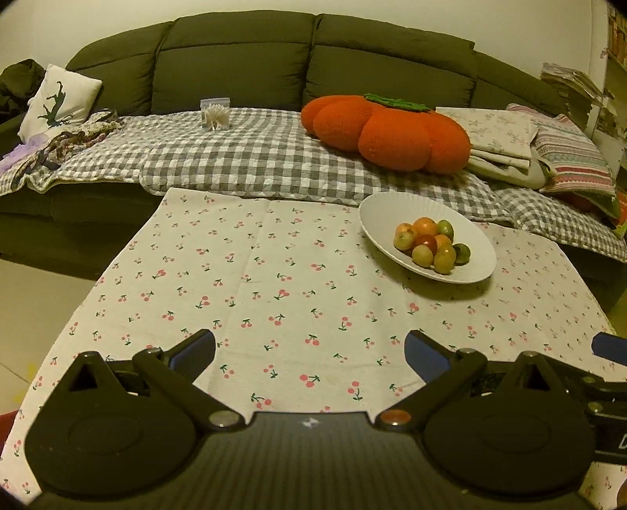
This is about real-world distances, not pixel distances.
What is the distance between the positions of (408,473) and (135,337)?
28.6cm

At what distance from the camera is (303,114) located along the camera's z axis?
0.558 metres

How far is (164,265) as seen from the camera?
0.333 m

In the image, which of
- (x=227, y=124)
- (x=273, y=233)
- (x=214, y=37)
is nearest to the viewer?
(x=273, y=233)

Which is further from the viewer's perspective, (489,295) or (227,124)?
(227,124)

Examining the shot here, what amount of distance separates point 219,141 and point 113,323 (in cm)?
39.0

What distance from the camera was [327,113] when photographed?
1.573 feet

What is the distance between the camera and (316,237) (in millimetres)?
405

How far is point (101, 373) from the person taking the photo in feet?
0.220

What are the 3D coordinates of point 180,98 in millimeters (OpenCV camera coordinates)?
(-460, -586, 843)

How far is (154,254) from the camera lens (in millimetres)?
347

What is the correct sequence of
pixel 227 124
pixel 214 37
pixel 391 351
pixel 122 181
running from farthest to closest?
pixel 214 37
pixel 227 124
pixel 122 181
pixel 391 351

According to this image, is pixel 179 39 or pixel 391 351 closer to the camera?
pixel 391 351

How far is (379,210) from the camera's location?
42.2 centimetres

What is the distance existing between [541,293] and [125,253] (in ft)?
2.038

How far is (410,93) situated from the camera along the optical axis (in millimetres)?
809

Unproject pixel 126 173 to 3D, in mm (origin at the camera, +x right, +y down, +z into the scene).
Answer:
(-358, -176, 470)

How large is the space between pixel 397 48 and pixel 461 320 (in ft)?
3.031

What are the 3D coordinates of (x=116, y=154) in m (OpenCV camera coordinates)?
(-0.411, -0.232, 0.492)

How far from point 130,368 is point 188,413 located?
0.123 feet

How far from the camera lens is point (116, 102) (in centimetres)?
80.2

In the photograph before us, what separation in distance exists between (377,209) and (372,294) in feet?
0.492

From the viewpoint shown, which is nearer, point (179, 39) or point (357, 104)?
point (357, 104)
